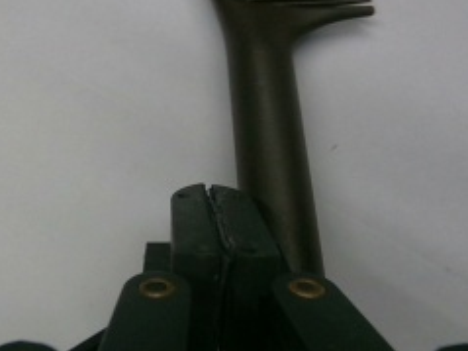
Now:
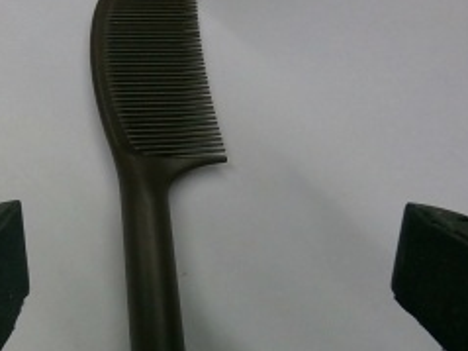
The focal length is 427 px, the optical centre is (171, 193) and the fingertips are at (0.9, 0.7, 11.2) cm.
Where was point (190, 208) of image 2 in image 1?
[324, 75]
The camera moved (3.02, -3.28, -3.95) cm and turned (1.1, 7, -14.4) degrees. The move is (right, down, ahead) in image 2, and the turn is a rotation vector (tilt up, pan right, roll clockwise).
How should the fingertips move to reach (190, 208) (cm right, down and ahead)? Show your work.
In image 1: (324, 75)
Lens distortion: small
Without the rotation = (324, 75) rotated by (-1.1, -7, 14.4) degrees = (289, 122)
Disparity in x = 289 - 190 = 99 px
Pixels from centre = 289 - 171 = 118 px
Depth = (focal length * move right - pixels from centre * move ahead) / disparity = (427 * 3.02 - 118 * (-3.95)) / 99 = (1289.54 - (-466.1)) / 99 = 1755.64 / 99 = 17.7 cm
Right of the camera = (x - centre x) * depth / focal length = (190 - 171) * 17.7 / 427 = 0.8 cm
Down from the camera = (y - centre y) * depth / focal length = (208 - 193) * 17.7 / 427 = 0.6 cm
Offset = (right, down, depth) - fingertips = (0.8, 0.6, 17.7) - (0.9, 0.7, 11.2) = (-0.1, -0.1, 6.5) cm
Between the fingers? no
